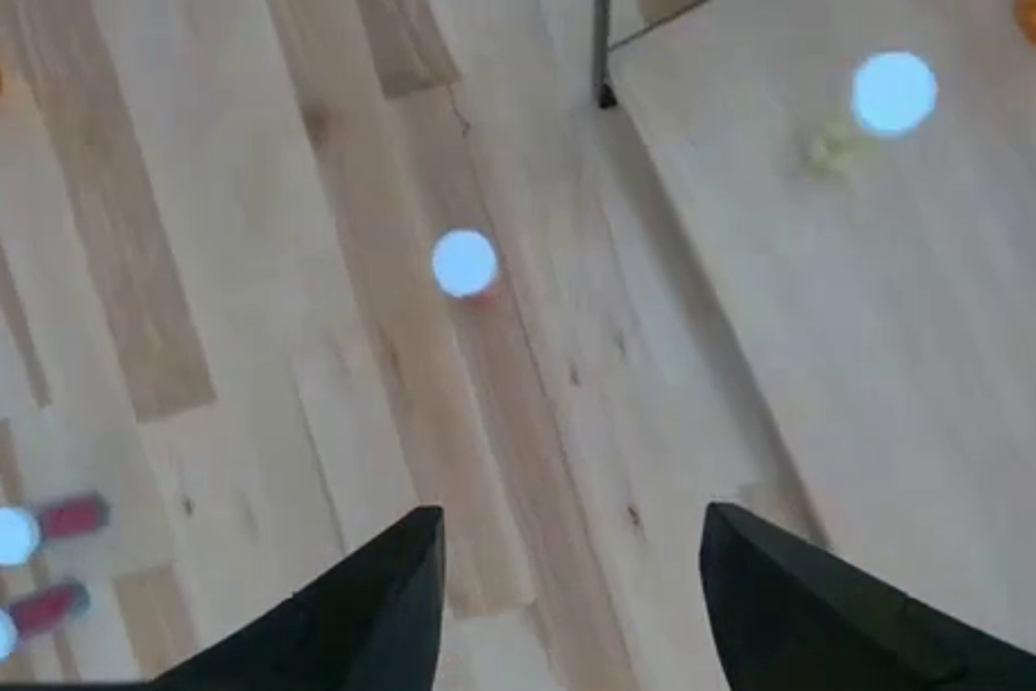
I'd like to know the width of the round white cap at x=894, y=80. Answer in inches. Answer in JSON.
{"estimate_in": 1.0}
